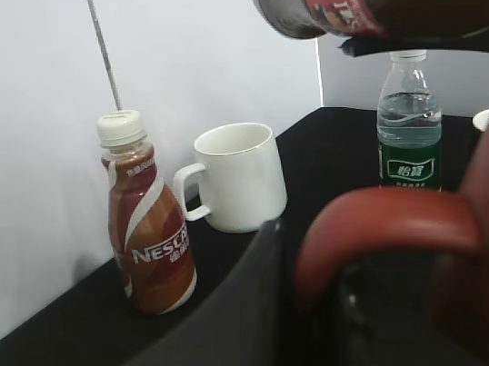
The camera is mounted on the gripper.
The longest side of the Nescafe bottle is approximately 6.3 inches.
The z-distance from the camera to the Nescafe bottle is 13.2 inches.
